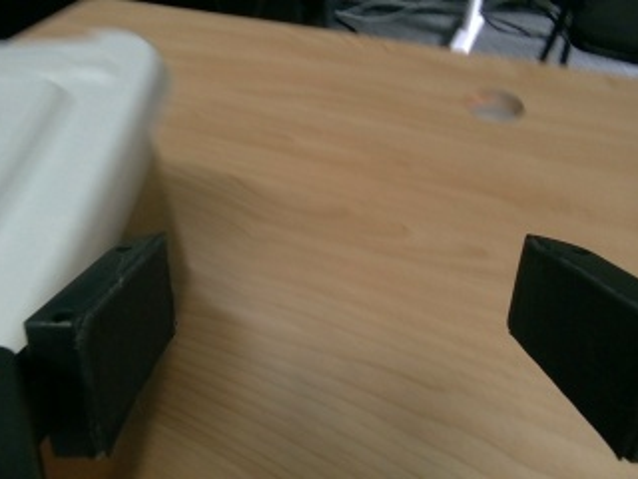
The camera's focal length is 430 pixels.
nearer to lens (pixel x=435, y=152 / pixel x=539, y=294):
pixel x=539, y=294
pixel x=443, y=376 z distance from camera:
8.9 inches
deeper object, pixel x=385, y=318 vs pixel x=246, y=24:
pixel x=246, y=24
